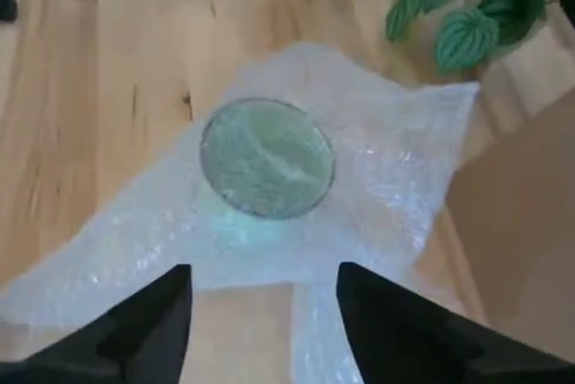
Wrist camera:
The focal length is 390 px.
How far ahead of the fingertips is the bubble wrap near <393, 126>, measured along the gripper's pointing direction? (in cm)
Approx. 31.2 cm.
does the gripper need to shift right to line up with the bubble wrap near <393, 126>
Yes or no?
Yes.
